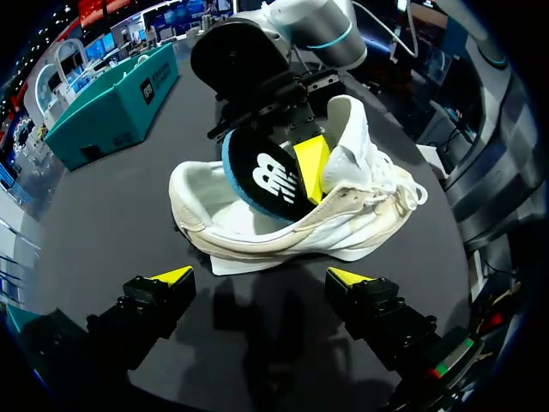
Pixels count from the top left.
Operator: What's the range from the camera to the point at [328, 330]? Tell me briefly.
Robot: Measured from the camera, the point at [328, 330] is 15.6 cm away.
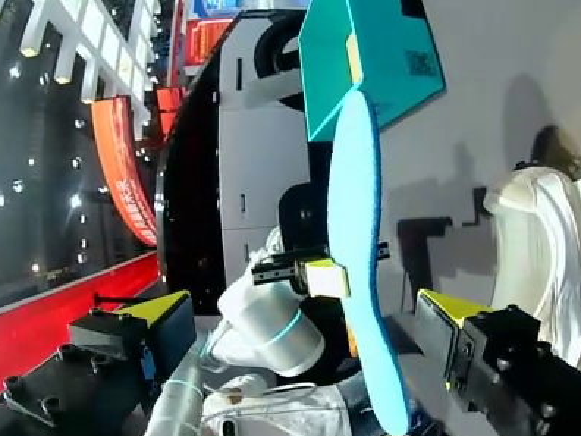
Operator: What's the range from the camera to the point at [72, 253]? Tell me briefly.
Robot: Measured from the camera, the point at [72, 253] is 561.9 cm away.
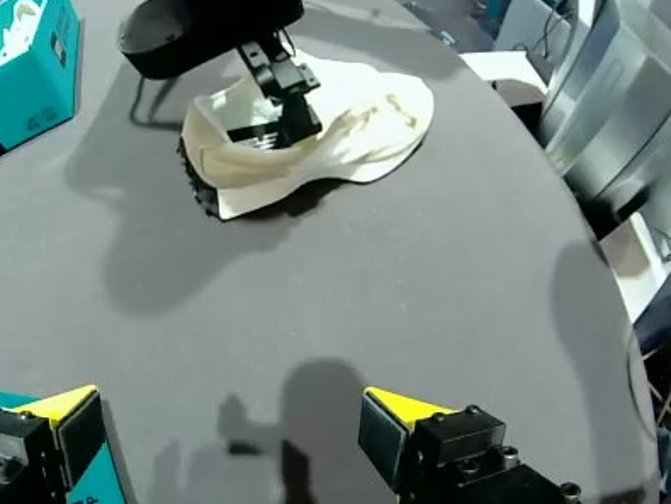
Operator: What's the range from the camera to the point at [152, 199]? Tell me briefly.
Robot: Measured from the camera, the point at [152, 199] is 34.5 cm away.
